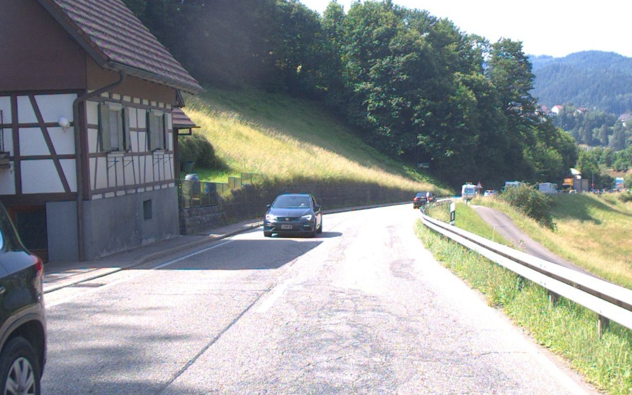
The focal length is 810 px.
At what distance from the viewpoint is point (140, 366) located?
720 centimetres

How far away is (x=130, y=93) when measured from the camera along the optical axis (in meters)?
20.6

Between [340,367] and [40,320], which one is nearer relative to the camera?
[40,320]

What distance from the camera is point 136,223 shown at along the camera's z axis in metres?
20.8

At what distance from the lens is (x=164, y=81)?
2058cm

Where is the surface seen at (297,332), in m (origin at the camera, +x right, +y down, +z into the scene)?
(-0.20, 1.41, 8.97)

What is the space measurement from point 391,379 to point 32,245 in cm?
301

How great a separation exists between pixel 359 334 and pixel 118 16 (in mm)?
16292

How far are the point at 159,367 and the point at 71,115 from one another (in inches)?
455

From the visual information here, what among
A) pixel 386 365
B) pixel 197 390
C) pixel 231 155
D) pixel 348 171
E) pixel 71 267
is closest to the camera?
pixel 71 267

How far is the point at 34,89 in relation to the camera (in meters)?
17.5

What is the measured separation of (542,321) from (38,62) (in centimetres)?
1252

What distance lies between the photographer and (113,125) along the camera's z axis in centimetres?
1953

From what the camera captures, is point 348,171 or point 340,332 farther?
point 348,171

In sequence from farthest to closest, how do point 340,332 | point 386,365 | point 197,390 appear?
point 340,332 → point 386,365 → point 197,390

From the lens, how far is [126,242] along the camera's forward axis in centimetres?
1997

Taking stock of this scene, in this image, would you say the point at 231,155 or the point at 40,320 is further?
the point at 231,155

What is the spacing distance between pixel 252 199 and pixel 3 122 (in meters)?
27.1

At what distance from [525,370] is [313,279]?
7.75m

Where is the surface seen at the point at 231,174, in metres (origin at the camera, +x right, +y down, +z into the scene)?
(-4.77, -1.22, 46.18)

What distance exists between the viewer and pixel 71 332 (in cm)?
554

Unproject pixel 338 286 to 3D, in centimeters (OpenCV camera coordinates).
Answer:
(36, 140, 1339)

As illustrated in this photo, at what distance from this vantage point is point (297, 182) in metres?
55.3
